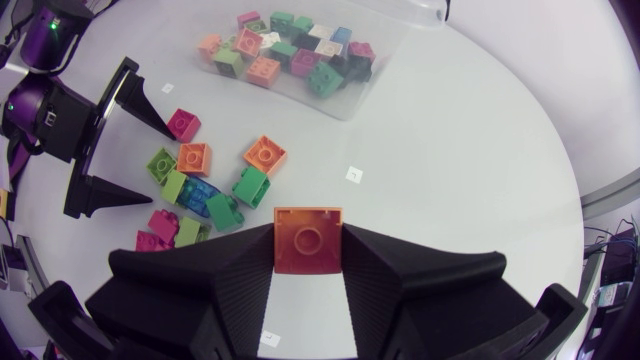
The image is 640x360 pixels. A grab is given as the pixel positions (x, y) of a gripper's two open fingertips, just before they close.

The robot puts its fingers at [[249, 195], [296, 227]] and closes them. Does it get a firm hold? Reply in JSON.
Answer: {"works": false, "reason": "finger_hits_object"}

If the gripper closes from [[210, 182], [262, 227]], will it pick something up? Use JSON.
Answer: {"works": false, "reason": "blocked"}

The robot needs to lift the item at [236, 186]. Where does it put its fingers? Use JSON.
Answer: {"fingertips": [[236, 159], [280, 186]]}

